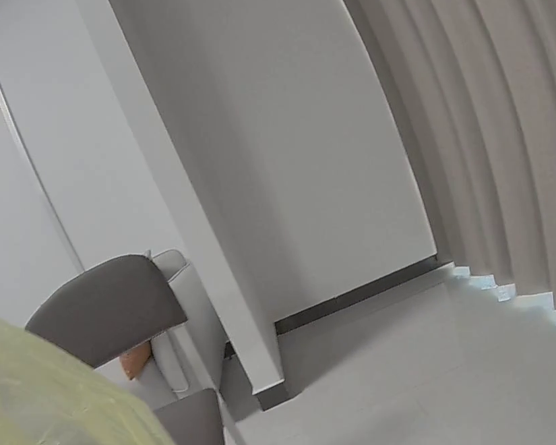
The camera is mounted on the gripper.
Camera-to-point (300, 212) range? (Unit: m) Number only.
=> 2.0
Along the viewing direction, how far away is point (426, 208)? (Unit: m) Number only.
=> 2.0
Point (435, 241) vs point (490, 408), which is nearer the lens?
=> point (490, 408)
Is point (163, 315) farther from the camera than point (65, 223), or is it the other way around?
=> point (65, 223)
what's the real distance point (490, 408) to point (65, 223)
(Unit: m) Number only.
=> 2.3
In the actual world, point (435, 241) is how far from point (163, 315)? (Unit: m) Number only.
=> 1.8
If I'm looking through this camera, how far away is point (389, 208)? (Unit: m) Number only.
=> 2.0
